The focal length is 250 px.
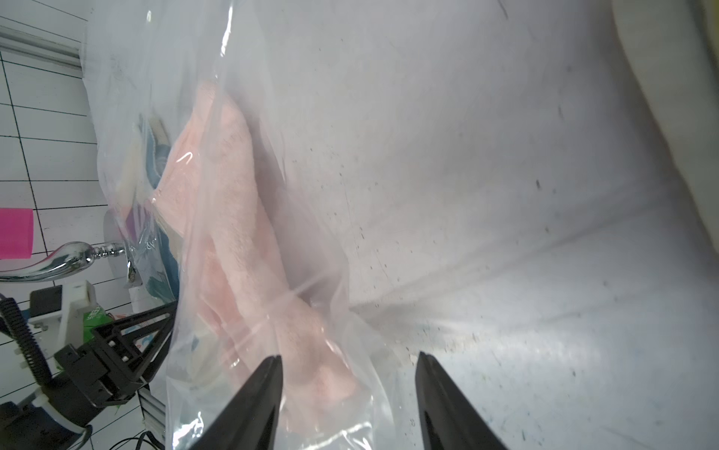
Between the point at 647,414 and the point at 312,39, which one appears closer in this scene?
the point at 647,414

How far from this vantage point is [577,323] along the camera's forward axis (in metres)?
0.124

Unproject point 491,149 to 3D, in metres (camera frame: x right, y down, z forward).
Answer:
(0.074, -0.037, 0.134)

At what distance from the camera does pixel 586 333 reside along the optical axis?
122mm

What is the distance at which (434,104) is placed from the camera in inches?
5.76

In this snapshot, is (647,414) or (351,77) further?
(351,77)

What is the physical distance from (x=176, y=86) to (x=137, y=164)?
19.1 cm

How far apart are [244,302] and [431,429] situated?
0.160m

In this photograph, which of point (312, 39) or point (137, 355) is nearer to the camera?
point (312, 39)

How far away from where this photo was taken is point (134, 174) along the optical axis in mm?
435

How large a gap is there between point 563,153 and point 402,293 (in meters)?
0.114

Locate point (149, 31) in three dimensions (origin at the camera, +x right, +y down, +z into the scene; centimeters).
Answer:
(-27.5, -24.5, 34.1)

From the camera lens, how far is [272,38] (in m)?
0.209

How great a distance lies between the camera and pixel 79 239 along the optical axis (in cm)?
54.8

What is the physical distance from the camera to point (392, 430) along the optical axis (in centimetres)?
19.4

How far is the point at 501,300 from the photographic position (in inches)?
5.55

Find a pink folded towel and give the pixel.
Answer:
[233, 233]

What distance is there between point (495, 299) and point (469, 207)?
0.051 meters
